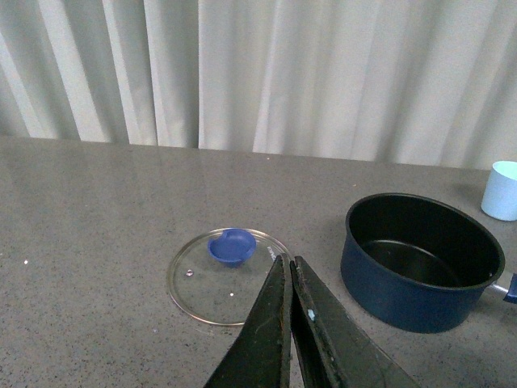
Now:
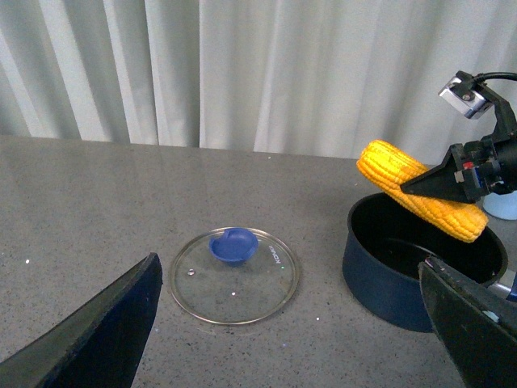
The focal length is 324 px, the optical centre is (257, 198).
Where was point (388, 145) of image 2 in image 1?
moved
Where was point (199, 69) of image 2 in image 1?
[198, 70]
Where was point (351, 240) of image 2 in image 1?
[349, 241]
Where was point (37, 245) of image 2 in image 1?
[36, 246]
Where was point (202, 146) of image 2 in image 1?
[201, 147]
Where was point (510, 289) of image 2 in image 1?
[507, 290]
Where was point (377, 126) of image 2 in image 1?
[376, 127]
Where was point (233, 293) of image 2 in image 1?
[232, 294]
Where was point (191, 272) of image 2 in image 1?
[190, 272]
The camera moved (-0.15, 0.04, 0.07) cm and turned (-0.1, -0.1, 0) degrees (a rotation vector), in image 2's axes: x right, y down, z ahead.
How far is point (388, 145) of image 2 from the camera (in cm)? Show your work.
In image 1: it moved, so can't triangulate
Estimated depth ~ 37.2 cm
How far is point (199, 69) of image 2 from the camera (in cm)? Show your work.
In image 1: (198, 70)
Lens distortion: small
Corrected for the turn = (198, 70) rotated by (0.1, 0.1, 0) degrees = (199, 69)
Disparity in x = 199 - 199 = 0 px, too small to triangulate
Estimated depth ~ 65.8 cm
